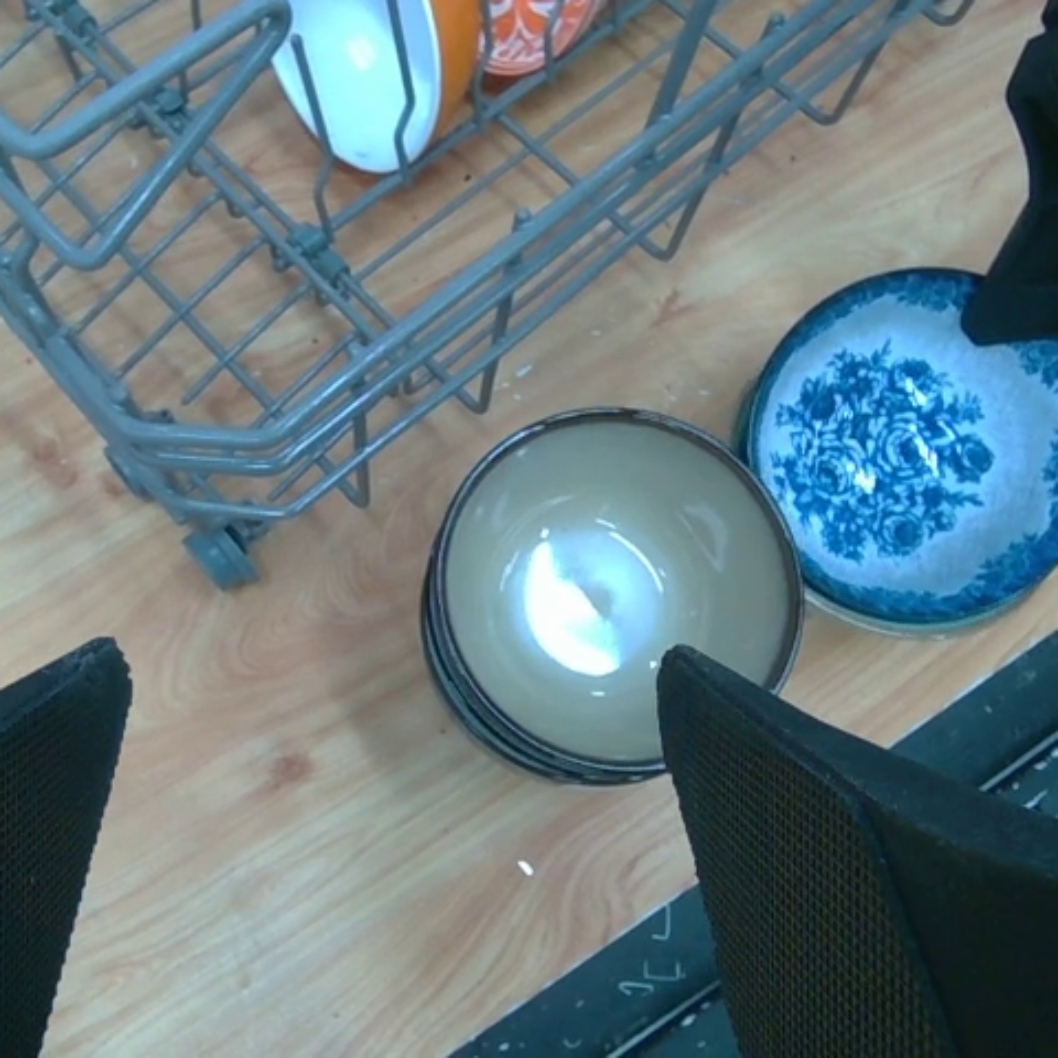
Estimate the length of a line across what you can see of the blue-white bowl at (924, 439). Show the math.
Physical size ≈ 12.1 cm
Edge pixels: (852, 284), (1014, 603)
Size in pixels = √((1014 - 852)² + (603 - 284)²) = 358 px
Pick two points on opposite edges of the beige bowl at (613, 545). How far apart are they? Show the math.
Physical size ≈ 10.9 cm
Edge pixels: (471, 684), (757, 483)
Size in pixels = √((757 - 471)² + (684 - 483)²) = 350 px
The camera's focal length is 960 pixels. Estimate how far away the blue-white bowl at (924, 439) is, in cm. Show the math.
Distance = focal length × physical size / size in pixels = 960 × 12.1 / 358 = 32.4 cm
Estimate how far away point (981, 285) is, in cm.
30.6
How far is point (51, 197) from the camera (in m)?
0.442
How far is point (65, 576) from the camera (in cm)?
39.3
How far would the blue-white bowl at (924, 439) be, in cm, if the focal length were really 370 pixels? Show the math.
Distance = focal length × physical size / size in pixels = 370 × 12.1 / 358 = 12.5 cm
